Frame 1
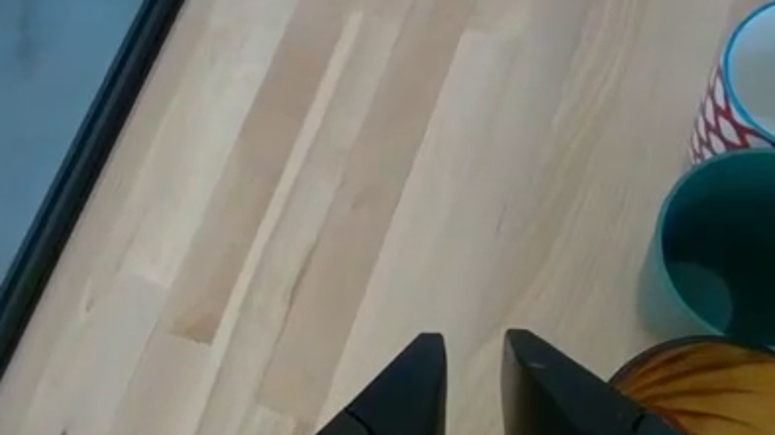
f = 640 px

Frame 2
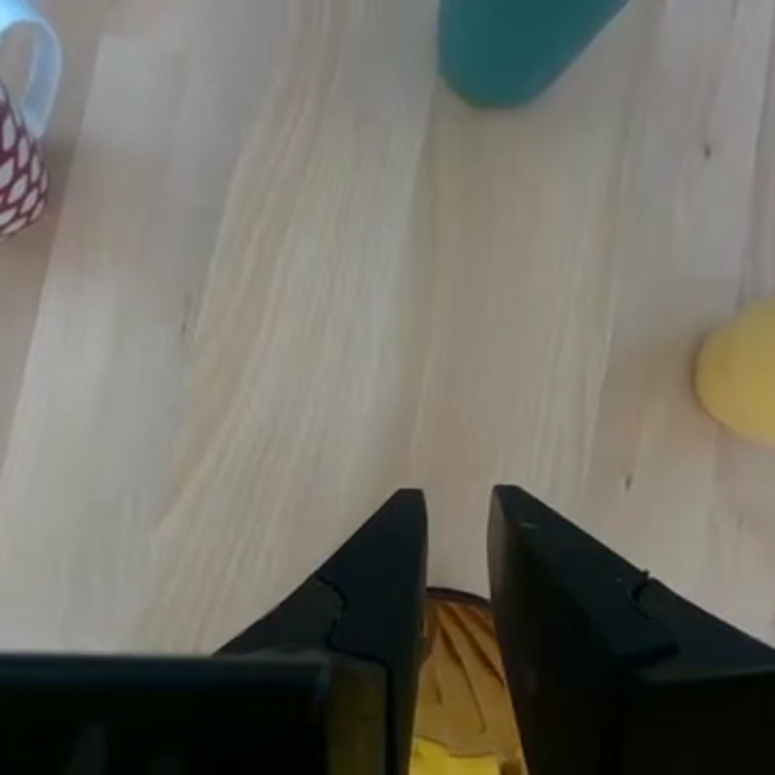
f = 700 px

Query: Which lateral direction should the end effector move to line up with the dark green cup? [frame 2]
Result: right
